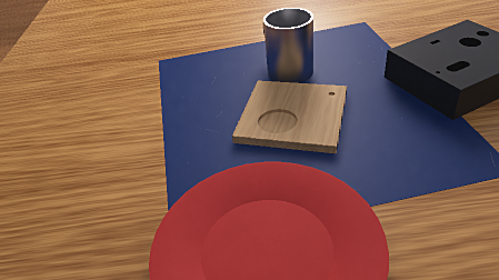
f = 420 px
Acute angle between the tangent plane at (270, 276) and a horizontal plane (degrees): 0
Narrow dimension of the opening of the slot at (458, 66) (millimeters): 15
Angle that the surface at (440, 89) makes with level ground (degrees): 90
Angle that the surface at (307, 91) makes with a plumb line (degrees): 90
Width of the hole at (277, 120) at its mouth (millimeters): 50
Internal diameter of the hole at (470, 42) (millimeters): 27
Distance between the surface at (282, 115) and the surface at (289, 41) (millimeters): 103
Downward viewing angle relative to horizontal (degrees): 40
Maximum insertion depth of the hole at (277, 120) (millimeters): 5
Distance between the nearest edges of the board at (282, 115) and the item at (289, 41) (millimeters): 11
